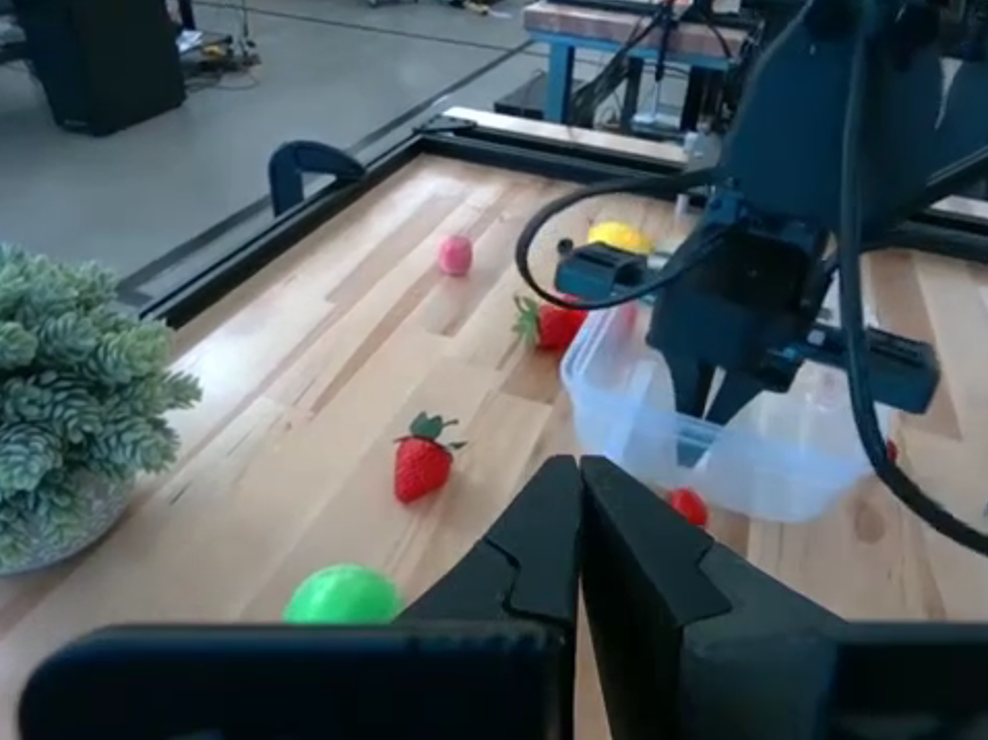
Suppose a detector swapped the horizontal pixel positions of the strawberry seen at column 424, row 459 and the bushy grey-green plant, with x growing rightward. Would the x-value it gives the strawberry seen at column 424, row 459 be too small or too large? too small
If this picture were rotated 180 degrees, would the strawberry seen at column 424, row 459 end up to the left or right of the bushy grey-green plant? left
